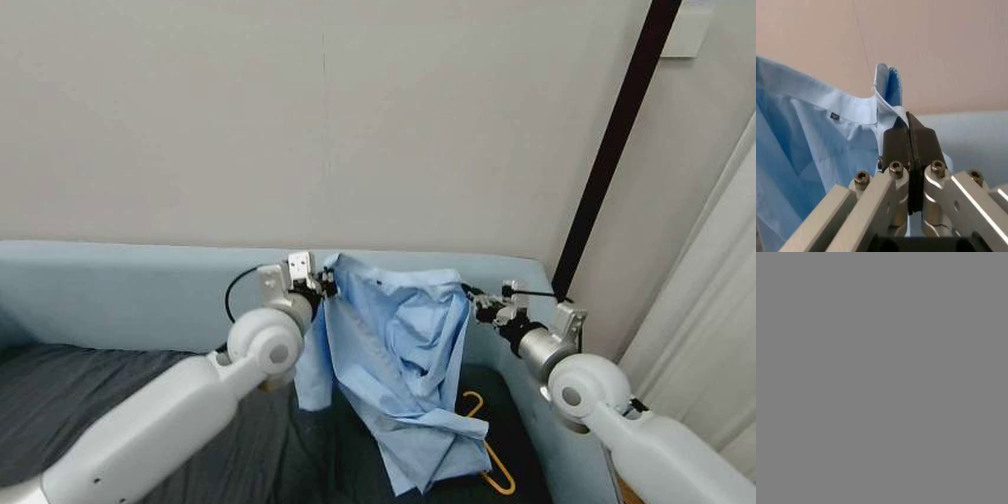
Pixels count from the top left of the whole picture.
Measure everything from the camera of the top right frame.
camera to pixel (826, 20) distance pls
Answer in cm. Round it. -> It's about 67 cm away.
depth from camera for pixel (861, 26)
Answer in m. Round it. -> That's 0.61 m.
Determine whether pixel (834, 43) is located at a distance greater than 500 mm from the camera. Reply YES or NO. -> YES.
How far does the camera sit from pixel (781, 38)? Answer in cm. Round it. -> Looks like 81 cm.
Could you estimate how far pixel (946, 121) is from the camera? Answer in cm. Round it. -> Its depth is about 51 cm.
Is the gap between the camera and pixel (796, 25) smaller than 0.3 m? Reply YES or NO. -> NO.
